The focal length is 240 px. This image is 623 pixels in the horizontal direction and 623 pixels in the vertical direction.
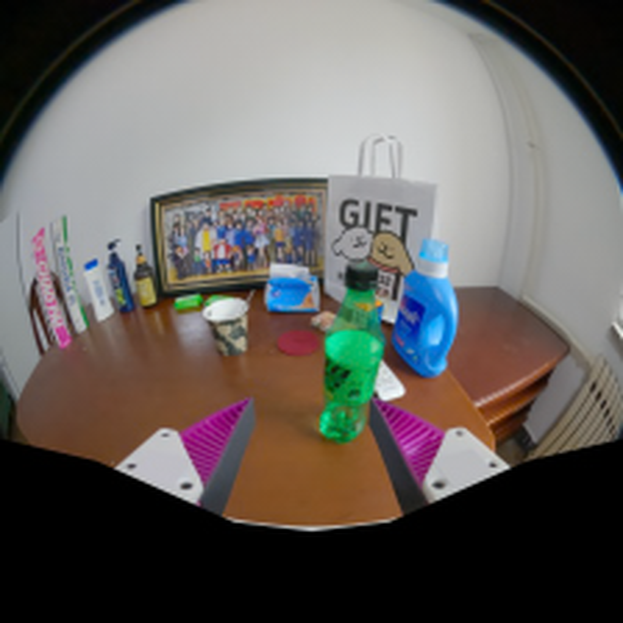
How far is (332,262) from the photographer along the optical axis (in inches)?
26.51

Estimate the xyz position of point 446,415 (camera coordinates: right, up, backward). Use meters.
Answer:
(0.227, -0.177, -0.336)

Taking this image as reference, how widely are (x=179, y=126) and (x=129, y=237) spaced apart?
449 mm

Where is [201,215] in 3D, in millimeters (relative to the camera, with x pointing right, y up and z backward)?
(-353, 304, -681)

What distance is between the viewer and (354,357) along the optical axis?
23.0 centimetres

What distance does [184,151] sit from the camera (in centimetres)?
60.1

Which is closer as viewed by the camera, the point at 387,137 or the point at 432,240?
the point at 432,240

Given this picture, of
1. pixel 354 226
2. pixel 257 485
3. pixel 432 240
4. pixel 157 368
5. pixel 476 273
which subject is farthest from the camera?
pixel 476 273

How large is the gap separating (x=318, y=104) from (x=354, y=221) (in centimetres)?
49.1

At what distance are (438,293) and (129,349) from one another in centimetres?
69.6

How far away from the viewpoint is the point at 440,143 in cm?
69.9

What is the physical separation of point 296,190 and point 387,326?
19.68 inches

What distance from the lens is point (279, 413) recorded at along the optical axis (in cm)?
36.1

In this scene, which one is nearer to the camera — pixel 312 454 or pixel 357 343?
pixel 357 343

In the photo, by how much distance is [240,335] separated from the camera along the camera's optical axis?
18.52 inches

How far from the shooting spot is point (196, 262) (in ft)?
2.365

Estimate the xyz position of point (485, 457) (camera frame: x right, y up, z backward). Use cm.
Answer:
(7.0, -5.9, -6.4)

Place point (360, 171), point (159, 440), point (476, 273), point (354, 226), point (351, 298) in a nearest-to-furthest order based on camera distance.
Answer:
point (159, 440) → point (351, 298) → point (360, 171) → point (354, 226) → point (476, 273)

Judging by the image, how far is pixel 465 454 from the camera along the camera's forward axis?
0.233 ft

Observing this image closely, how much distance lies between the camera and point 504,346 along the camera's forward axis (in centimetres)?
58.8

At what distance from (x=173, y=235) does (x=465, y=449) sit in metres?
0.855

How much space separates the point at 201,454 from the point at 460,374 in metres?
0.602

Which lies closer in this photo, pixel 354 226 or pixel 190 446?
pixel 190 446
